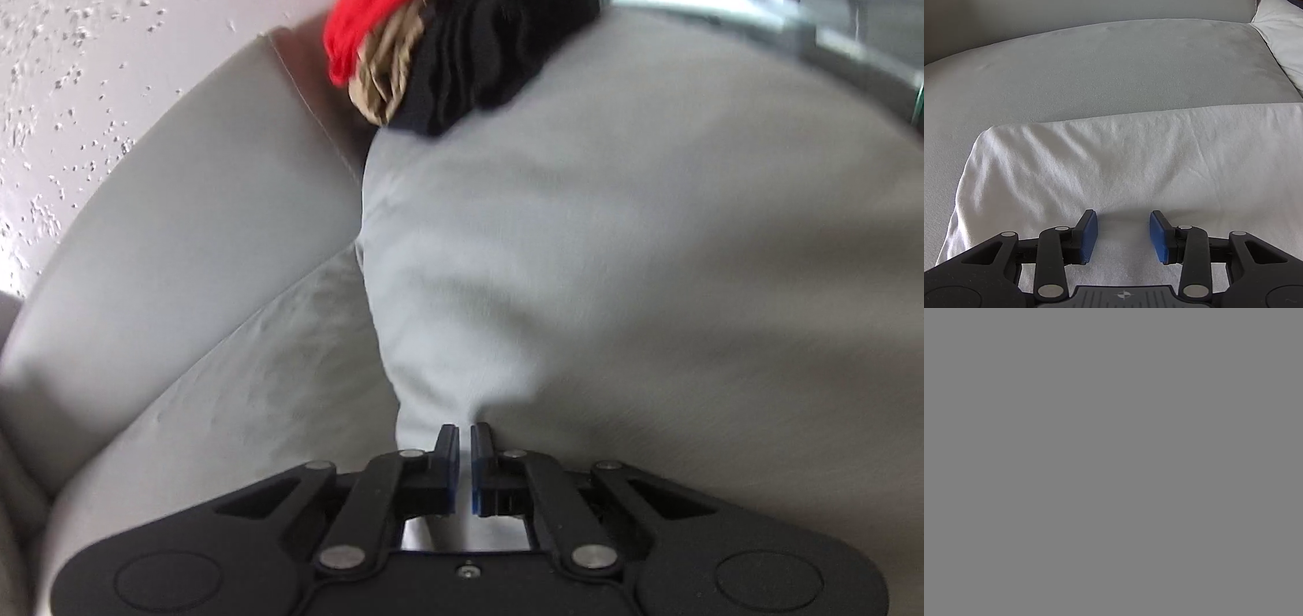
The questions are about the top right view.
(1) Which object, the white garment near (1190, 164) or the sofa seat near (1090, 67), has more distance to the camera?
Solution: the sofa seat
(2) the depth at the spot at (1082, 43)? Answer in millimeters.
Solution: 345 millimeters
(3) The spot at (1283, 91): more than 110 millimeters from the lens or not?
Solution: yes
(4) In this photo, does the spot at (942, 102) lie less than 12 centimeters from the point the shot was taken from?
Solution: no
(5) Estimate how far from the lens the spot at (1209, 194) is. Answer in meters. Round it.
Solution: 0.16 meters
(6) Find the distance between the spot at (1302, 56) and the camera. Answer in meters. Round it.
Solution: 0.29 meters
